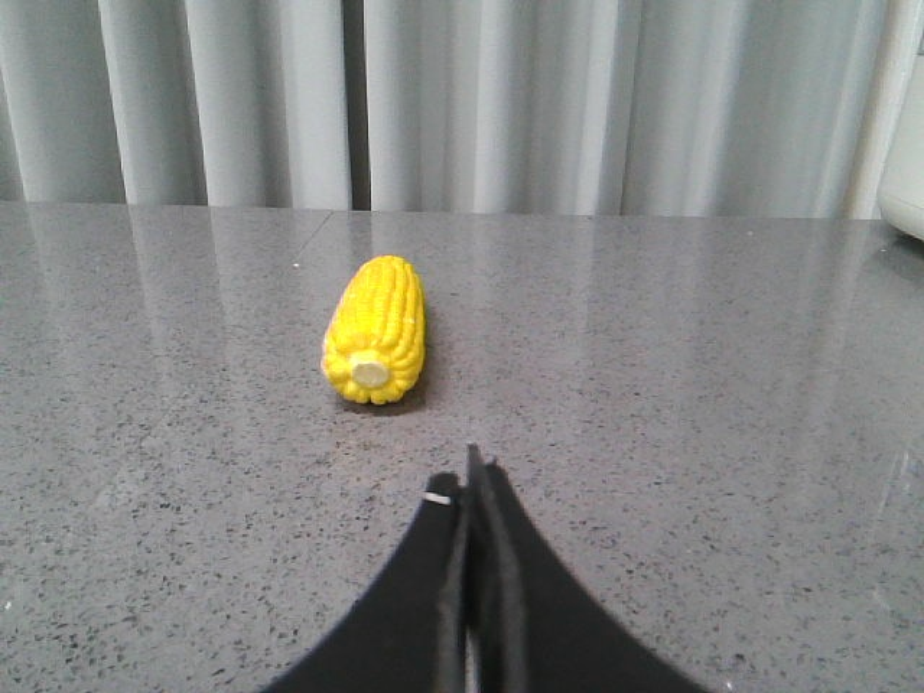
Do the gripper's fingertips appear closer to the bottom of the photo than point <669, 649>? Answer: No
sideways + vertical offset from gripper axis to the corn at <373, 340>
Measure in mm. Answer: 45 mm to the left, then 52 mm down
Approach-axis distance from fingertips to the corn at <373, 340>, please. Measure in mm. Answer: Approximately 217 mm
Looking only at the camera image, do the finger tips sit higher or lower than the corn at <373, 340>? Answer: Lower
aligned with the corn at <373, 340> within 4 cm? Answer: No
